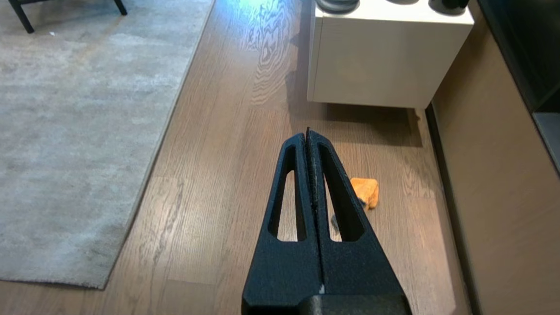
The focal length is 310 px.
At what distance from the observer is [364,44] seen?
0.798m

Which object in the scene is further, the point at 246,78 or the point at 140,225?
the point at 246,78

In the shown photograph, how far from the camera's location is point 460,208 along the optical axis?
841 mm

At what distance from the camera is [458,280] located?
78.6 cm

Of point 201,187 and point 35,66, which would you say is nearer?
point 201,187

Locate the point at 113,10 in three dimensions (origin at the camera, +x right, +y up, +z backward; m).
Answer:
(-0.786, 0.689, -1.421)

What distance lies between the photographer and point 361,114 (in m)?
1.097

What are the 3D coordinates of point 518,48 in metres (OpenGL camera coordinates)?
(0.522, 0.240, -0.664)

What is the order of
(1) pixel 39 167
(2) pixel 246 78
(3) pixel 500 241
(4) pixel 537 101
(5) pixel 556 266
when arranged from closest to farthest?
1. (5) pixel 556 266
2. (4) pixel 537 101
3. (3) pixel 500 241
4. (1) pixel 39 167
5. (2) pixel 246 78

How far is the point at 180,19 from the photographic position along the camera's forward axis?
4.570 ft

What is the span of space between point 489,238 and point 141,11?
5.254ft

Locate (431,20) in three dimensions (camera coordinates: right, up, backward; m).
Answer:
(0.367, 0.335, -0.742)

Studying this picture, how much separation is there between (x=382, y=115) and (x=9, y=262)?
119.4cm

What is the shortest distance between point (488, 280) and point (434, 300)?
0.133 metres

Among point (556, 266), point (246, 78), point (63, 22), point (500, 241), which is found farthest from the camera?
point (63, 22)

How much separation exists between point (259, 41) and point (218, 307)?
40.58 inches

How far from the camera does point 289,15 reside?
1.422m

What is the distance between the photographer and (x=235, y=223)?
86.5 centimetres

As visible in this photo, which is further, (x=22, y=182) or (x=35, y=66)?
(x=35, y=66)

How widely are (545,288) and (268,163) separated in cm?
70.9

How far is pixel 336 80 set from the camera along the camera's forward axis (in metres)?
0.900

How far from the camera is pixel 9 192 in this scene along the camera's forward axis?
0.908 metres

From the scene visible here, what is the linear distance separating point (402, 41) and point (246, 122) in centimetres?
54.8
